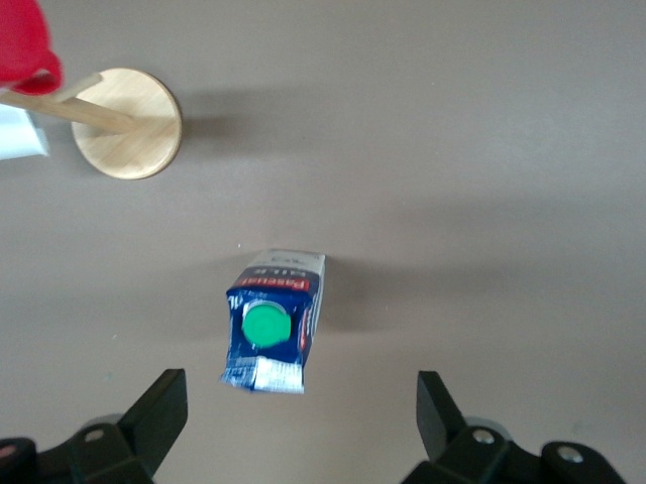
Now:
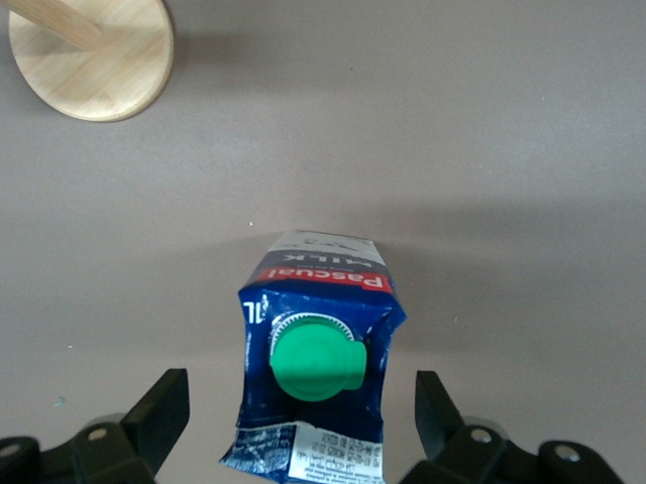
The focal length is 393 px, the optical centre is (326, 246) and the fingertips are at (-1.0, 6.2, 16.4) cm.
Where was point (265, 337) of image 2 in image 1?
[240, 317]
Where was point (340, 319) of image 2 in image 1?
[279, 305]
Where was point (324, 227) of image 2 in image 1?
[290, 246]
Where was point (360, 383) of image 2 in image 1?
[288, 338]
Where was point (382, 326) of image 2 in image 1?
[301, 308]
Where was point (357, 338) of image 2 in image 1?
[288, 315]
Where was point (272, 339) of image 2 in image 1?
[243, 317]
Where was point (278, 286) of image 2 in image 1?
[247, 288]
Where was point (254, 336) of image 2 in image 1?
[234, 317]
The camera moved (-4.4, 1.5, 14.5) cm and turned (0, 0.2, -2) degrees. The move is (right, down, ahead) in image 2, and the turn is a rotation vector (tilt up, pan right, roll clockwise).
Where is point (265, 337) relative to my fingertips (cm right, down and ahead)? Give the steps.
In image 1: (240, 317)
Lens distortion: small
With the camera's turn undone = (240, 317) rotated by (0, -0.2, 2) degrees = (236, 314)
Parallax in x = 236 - 265 = -29 px
Pixels from centre = 236 - 326 = -90 px
Depth = (focal length * move right - pixels from centre * move ahead) / parallax = (393 * (-4.4) - (-90) * 14.5) / (-29) = (-1729.2 - (-1305)) / (-29) = -424.2 / (-29) = 14.6 cm
Right of the camera = (x - centre x) * depth / focal length = (265 - 326) * 14.6 / 393 = -2.3 cm
Down from the camera = (y - centre y) * depth / focal length = (337 - 246) * 14.6 / 393 = 3.4 cm
From the fingertips = (right, down, depth) - fingertips = (-2.3, 3.4, 14.6) - (-1.0, 6.2, 16.4) = (-1.3, -2.8, -1.8) cm
Would closing now pinch that exact spot? no
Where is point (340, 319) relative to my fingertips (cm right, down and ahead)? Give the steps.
In image 1: (279, 305)
Lens distortion: small
With the camera's turn undone = (279, 305) rotated by (0, -0.2, 2) degrees = (276, 303)
Parallax in x = 276 - 340 = -64 px
Pixels from centre = 276 - 326 = -50 px
Depth = (focal length * move right - pixels from centre * move ahead) / parallax = (393 * (-4.4) - (-50) * 14.5) / (-64) = (-1729.2 - (-725)) / (-64) = -1004.2 / (-64) = 15.7 cm
Right of the camera = (x - centre x) * depth / focal length = (340 - 326) * 15.7 / 393 = 0.6 cm
Down from the camera = (y - centre y) * depth / focal length = (319 - 246) * 15.7 / 393 = 2.9 cm
From the fingertips = (right, down, depth) - fingertips = (0.6, 2.9, 15.7) - (-1.0, 6.2, 16.4) = (1.6, -3.3, -0.7) cm
Would closing now pinch that exact spot? no
